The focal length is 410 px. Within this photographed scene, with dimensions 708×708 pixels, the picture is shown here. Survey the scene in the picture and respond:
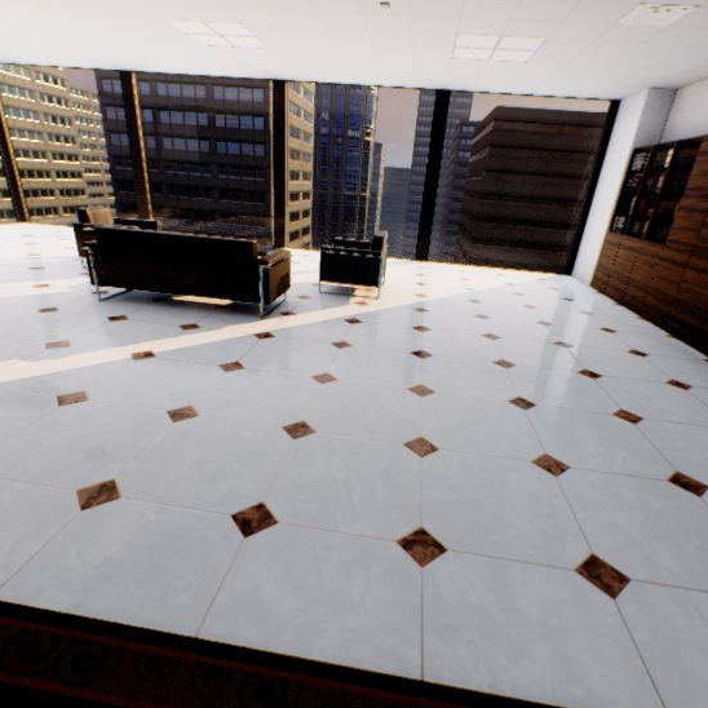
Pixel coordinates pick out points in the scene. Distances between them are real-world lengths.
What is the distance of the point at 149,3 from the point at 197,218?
70.3 metres

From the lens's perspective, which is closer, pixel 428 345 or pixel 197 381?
pixel 197 381

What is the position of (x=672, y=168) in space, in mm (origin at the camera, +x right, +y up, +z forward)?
(4179, 2415, 5434)

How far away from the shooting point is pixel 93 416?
8.26 feet

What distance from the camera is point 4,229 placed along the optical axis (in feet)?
28.1

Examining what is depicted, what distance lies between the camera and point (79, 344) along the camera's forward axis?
138 inches

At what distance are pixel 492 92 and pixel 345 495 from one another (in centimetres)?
790

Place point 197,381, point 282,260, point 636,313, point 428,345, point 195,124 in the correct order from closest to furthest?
point 197,381
point 428,345
point 282,260
point 636,313
point 195,124

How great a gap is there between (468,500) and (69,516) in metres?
1.83

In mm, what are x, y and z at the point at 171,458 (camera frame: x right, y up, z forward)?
(-972, -560, 2202)

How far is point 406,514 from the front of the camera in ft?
6.31

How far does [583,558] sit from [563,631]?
15.9 inches

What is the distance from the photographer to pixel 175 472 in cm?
210

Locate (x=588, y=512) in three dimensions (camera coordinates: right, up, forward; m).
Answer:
(1.17, -0.79, 2.02)

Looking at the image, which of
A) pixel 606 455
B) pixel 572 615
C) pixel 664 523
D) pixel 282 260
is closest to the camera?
pixel 572 615

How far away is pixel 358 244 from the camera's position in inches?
239

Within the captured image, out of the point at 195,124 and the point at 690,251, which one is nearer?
the point at 690,251

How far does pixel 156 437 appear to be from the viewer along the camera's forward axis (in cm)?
237

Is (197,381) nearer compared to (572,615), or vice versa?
(572,615)

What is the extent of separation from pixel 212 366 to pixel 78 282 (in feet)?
10.6

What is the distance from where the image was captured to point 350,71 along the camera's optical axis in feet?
22.3

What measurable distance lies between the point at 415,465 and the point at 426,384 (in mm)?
1065

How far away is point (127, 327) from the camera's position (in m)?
3.94
